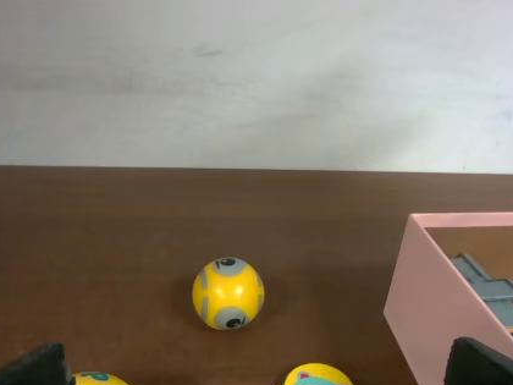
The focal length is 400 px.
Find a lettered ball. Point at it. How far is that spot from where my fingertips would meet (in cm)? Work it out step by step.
Where the fingertips would meet: at (258, 361), depth: about 9.5 cm
Lettered ball: at (227, 282), depth: about 30.5 cm
Ahead = object depth - fingertip depth = 30.5 - 9.5 = 21.0 cm
Right of the fingertips: about -2.6 cm
Down from the fingertips: about 1.4 cm
Total distance = sqrt(ahead^2 + right^2 + down^2) = sqrt(21.0^2 + (-2.6)^2 + 1.4^2) = 21.2 cm
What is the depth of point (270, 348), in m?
0.32
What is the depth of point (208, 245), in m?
0.44
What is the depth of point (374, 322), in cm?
34.8
